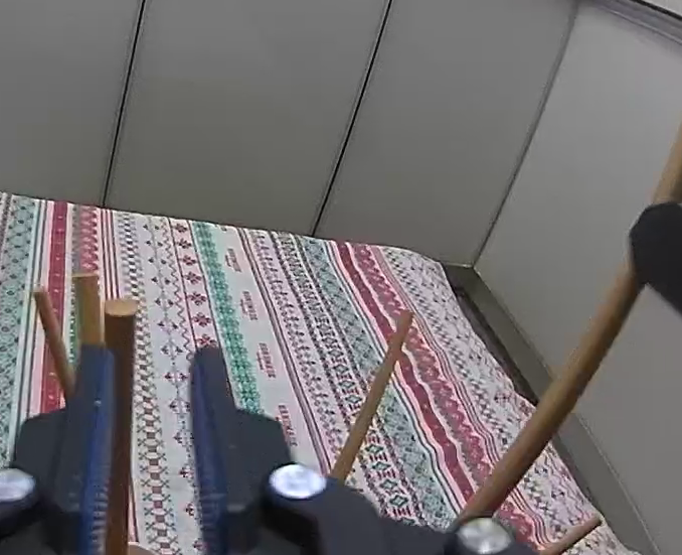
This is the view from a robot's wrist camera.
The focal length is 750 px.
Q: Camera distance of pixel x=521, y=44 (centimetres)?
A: Pixel x=521, y=44 sits about 108.6 cm away.
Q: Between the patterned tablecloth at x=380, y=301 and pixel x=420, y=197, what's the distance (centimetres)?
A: It comes to 60.0 cm.
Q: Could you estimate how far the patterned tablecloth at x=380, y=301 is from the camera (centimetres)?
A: The depth is 64.2 cm.
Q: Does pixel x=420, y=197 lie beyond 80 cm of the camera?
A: yes
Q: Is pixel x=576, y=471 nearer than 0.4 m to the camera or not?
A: no
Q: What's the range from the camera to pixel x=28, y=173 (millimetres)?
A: Somewhere near 919 mm.
